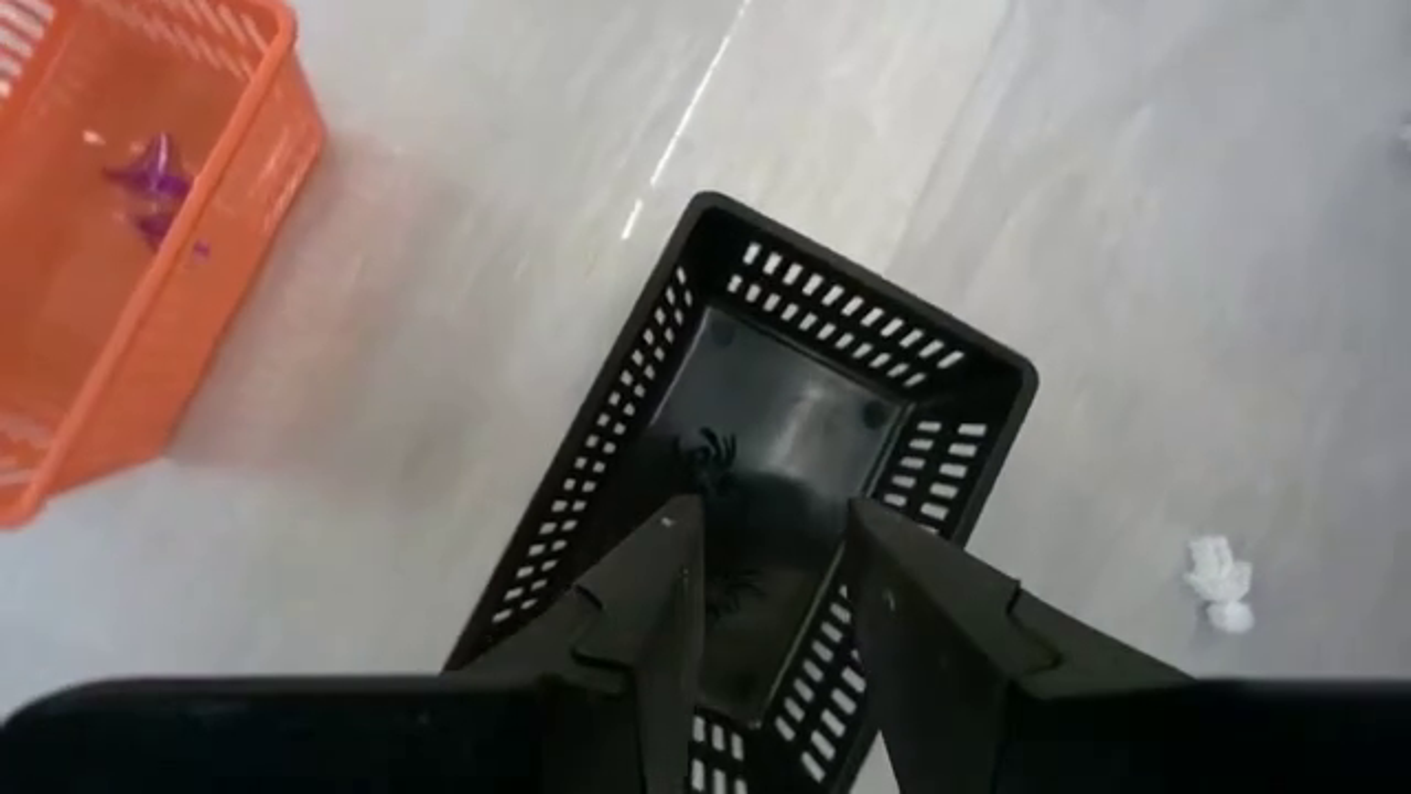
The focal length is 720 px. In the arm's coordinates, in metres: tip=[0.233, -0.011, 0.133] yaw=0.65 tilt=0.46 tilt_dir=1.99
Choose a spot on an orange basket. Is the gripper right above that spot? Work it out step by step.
Orange basket: pixel (128, 73)
Spot straight below the gripper: (698, 497)
Offset right in the image ≈ -0.191 m
Offset up in the image ≈ 0.142 m
Image right, in the arm's axes = (cos(yaw), sin(yaw)) = (cos(0.65), sin(0.65)) = (0.796, 0.605)
Image up, in the arm's axes = (-sin(yaw), cos(yaw)) = (-0.605, 0.796)
Move = offset right * image right + offset up * image up = -0.191 * (0.796, 0.605) + 0.142 * (-0.605, 0.796) = (-0.238, -0.003) m
Goal = tip + move = (0.233, -0.011) + (-0.238, -0.003) = (-0.005, -0.014) m
Length of the move = sqrt((-0.238)^2 + (-0.003)^2) = 0.238 m
Lined up (within 0.02 m)? 0.238 >= 0.02, so no
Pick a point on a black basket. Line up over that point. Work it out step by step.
Black basket: pixel (801, 393)
Spot straight below the gripper: (698, 497)
Offset right in the image ≈ 0.036 m
Offset up in the image ≈ 0.037 m
Image right, in the arm's axes = (cos(yaw), sin(yaw)) = (cos(0.65), sin(0.65)) = (0.796, 0.605)
Image up, in the arm's axes = (-sin(yaw), cos(yaw)) = (-0.605, 0.796)
Move = offset right * image right + offset up * image up = 0.036 * (0.796, 0.605) + 0.037 * (-0.605, 0.796) = (0.006, 0.051) m
Goal = tip + move = (0.233, -0.011) + (0.006, 0.051) = (0.239, 0.040) m
Length of the move = sqrt(0.006^2 + 0.051^2) = 0.051 m
Lined up before the move (within 0.02 m)? 0.051 >= 0.02, so no
